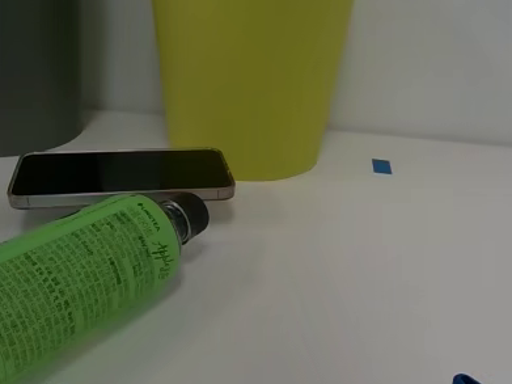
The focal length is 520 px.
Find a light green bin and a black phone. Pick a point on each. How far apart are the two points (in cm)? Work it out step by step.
Light green bin: pixel (253, 37), depth ≈ 41.2 cm
Black phone: pixel (119, 176), depth ≈ 38.9 cm
Gap in the image plane ≈ 15.3 cm
Depth gap = 41.2 - 38.9 = 2.3 cm
Total distance = √(gap in the image plane² + depth gap²) = √(15.3² + 2.3²) = 15.5 cm
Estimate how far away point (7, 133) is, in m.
0.49
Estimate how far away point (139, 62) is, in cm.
60.8
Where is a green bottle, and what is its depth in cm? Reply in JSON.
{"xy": [62, 285], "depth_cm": 25.0}
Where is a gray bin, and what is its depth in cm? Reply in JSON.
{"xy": [9, 24], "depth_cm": 44.2}
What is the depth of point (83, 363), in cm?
27.4
